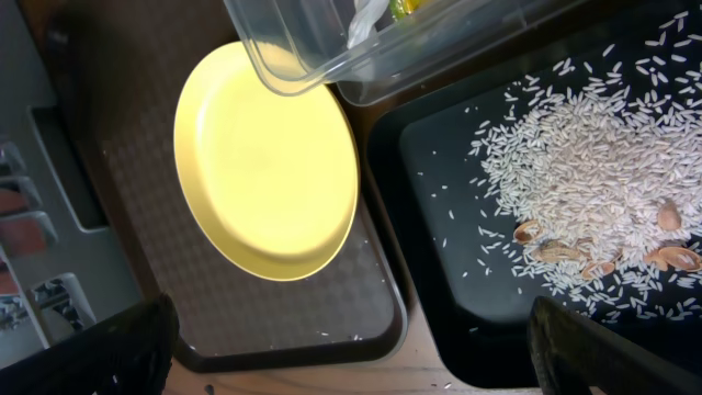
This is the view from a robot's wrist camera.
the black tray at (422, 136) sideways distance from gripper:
0.050 m right
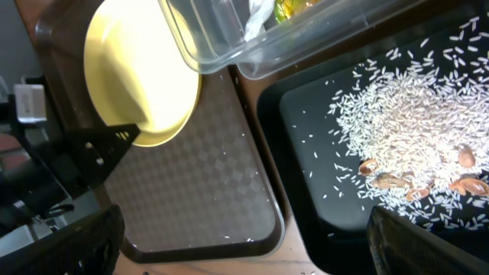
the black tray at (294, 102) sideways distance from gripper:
0.050 m right
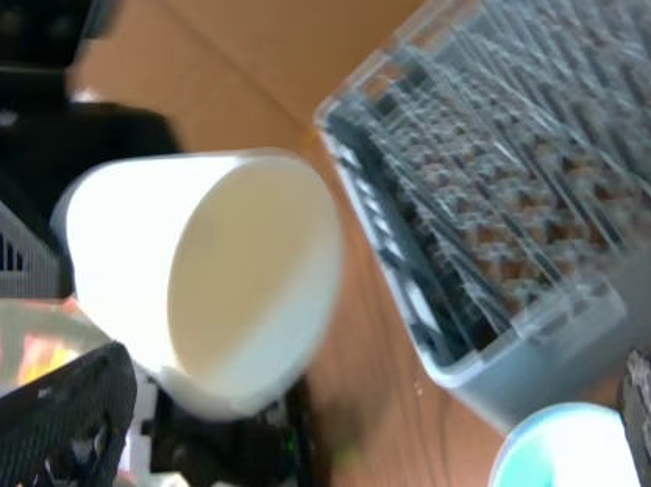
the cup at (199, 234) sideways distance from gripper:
0.044 m left
